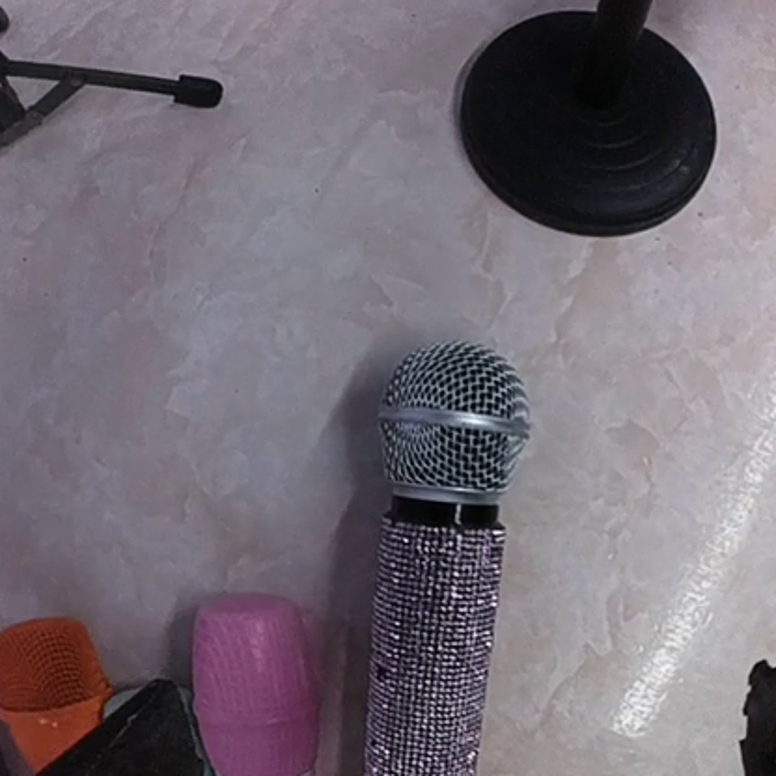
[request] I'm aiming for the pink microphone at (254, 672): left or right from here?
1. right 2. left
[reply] 2
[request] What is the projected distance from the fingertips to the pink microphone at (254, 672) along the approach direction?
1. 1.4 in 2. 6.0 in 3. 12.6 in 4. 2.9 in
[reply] 4
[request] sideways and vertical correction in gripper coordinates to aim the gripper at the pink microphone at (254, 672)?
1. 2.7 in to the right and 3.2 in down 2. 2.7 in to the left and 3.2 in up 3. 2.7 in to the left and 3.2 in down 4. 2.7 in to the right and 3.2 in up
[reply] 3
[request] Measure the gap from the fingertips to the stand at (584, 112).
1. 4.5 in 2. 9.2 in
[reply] 2
